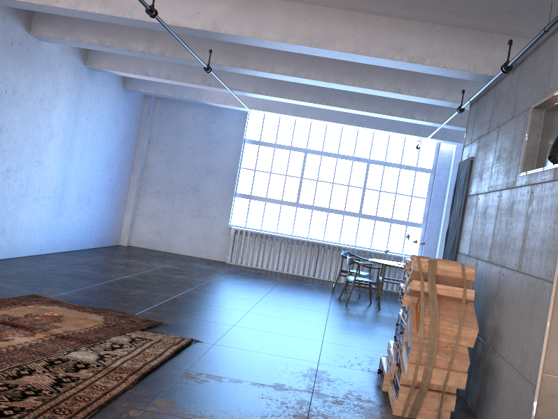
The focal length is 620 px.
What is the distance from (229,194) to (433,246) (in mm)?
5003

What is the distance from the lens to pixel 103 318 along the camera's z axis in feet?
22.4

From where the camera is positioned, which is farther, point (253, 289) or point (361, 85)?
point (253, 289)

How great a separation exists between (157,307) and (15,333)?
2456 millimetres

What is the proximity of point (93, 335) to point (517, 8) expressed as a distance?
533cm

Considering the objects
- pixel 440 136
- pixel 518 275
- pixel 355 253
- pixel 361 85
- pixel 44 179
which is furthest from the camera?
pixel 355 253

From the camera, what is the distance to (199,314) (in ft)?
26.2

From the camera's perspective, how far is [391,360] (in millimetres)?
5751

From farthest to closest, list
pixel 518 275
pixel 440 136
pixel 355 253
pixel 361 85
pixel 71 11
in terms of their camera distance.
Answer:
pixel 355 253 > pixel 440 136 > pixel 361 85 > pixel 71 11 > pixel 518 275

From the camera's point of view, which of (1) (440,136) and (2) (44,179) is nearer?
(2) (44,179)

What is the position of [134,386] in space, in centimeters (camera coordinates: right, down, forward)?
(-109, 134, 480)

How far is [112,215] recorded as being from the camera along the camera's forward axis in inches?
561

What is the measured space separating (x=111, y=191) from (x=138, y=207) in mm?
1339

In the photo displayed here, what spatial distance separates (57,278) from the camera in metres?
9.03

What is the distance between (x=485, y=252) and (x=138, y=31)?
6286 mm

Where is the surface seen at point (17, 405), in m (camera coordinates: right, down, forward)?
(-1.64, 1.23, 4.04)

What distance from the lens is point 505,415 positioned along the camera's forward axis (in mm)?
4473

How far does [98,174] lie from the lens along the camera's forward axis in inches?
516

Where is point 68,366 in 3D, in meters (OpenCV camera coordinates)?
(-1.64, 1.23, 5.00)

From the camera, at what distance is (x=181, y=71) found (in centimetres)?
1148

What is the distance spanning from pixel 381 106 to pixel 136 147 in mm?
6505

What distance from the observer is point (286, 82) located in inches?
444

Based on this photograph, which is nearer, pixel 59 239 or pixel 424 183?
pixel 59 239
